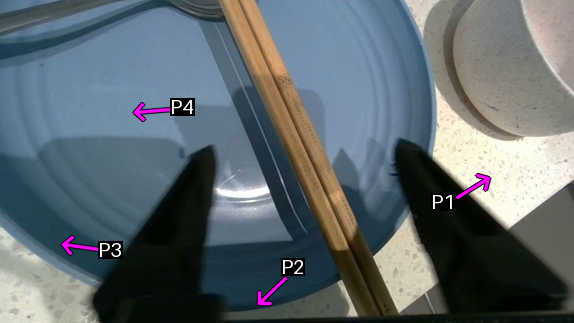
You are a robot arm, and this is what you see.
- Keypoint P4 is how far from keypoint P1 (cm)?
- About 20.6 cm, straight-line.
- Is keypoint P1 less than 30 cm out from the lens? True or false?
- True
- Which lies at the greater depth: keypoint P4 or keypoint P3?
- Keypoint P4 is farther.
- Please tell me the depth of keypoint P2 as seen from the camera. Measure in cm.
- It's roughly 11.1 cm from the lens.
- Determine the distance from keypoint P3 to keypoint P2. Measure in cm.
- Roughly 7.1 cm.
